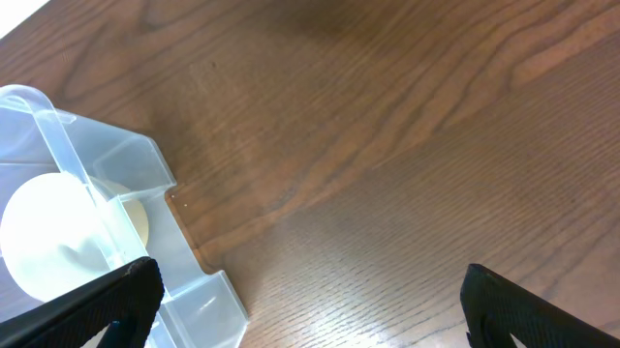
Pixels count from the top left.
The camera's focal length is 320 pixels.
I need to point straight at the container located at (54, 141). How much left/right, how much up/down?
A) 17.0 centimetres to the left; 0.3 centimetres up B) 17.0 centimetres to the right; 0.3 centimetres up
A)

how far ahead of the gripper tips is the container located at (54, 141) along its axis
A) 12.6 centimetres B) 2.6 centimetres C) 5.8 centimetres
A)

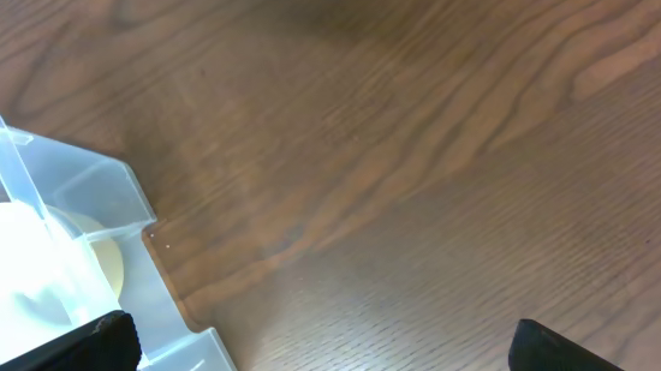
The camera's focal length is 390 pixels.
I need to point straight at the container located at (3, 166). How much left/right, how much up/down?
A) 17.1 centimetres to the right; 0.4 centimetres up B) 17.1 centimetres to the left; 0.4 centimetres up
B)

how far ahead of the gripper tips is the container located at (3, 166) along its axis
A) 52.0 centimetres B) 25.6 centimetres C) 12.6 centimetres
C)

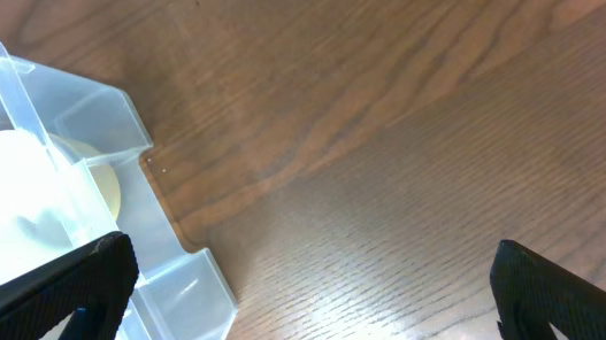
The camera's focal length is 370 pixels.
I need to point straight at the container located at (6, 93). How much left/right, how much up/down?
A) 17.1 centimetres to the left; 0.4 centimetres up B) 17.1 centimetres to the right; 0.4 centimetres up
A)

how far ahead of the gripper tips is the container located at (6, 93) along its axis
A) 23.4 centimetres B) 43.4 centimetres C) 12.6 centimetres
C)

